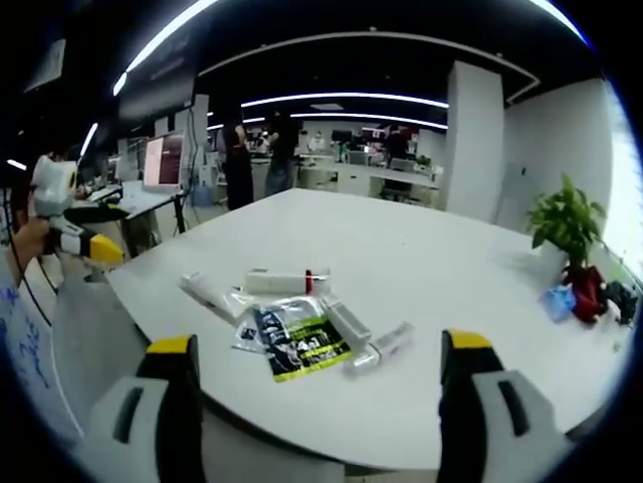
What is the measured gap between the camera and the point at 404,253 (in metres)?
0.572

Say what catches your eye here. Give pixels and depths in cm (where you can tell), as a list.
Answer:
- sachet (301, 342): 28.5 cm
- clear small bottle (384, 347)
- red-banded tube (289, 281): 39.0 cm

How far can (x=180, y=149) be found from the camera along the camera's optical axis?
597 mm

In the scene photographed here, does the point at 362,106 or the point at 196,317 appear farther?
the point at 362,106

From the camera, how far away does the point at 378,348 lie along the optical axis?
0.816 ft

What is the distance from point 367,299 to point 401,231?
0.414 meters

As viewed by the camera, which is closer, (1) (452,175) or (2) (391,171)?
(1) (452,175)

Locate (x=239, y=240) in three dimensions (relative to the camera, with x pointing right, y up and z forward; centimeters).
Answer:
(-23.9, -0.1, 60.1)

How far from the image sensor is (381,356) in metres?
0.243

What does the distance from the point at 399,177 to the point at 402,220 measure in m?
1.821

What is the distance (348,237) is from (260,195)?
8.739 ft

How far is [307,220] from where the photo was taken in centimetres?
77.2

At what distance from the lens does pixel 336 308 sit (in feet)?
1.064

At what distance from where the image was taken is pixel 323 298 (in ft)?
1.178

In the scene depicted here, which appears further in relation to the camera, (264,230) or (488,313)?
(264,230)

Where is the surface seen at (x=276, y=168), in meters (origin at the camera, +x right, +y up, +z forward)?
(-0.498, 0.842, 2.336)

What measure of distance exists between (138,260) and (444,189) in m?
3.063

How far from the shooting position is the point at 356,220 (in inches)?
31.60
